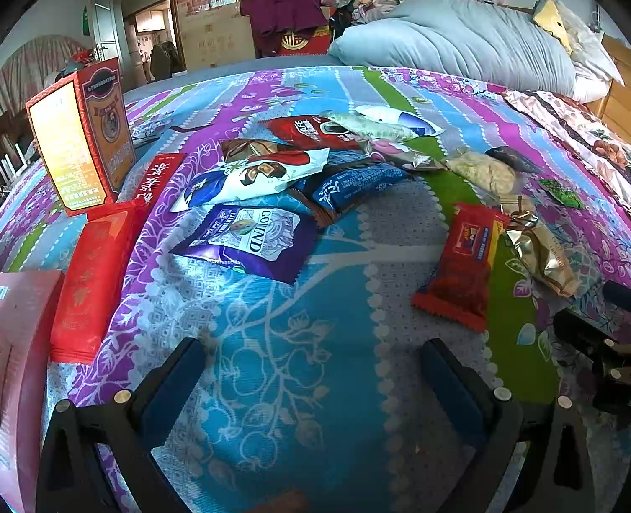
Looking through the camera, the surface at x=298, y=415 is about 8.5 centimeters away.
Relative to the camera, the surface at x=295, y=309 sits at a depth of 11.7 centimeters.
The range from the camera to the surface at x=420, y=412 is 8.2 centimeters.
Looking at the surface at x=209, y=270 and the surface at x=165, y=372, the one further back is the surface at x=209, y=270.
The camera is separated from the surface at x=514, y=167 by 18.8 centimeters.
The estimated depth of the surface at x=125, y=278 from the camera is 11.7 centimeters.
